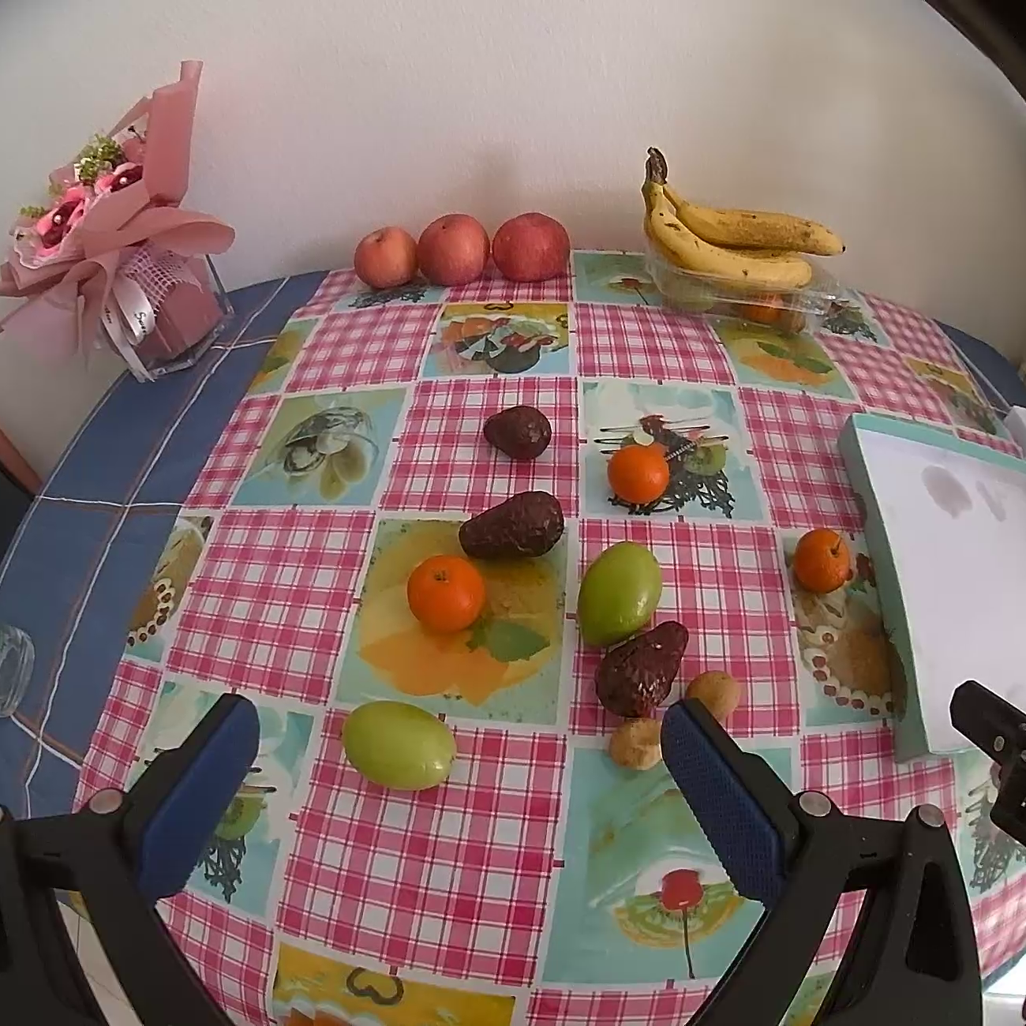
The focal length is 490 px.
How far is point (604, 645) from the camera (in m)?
0.224
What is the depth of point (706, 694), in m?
0.193
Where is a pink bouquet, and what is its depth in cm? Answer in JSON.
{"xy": [107, 265], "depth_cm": 26.9}
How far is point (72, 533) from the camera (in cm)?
36.3
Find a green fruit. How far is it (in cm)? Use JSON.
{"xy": [620, 589], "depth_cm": 21.7}
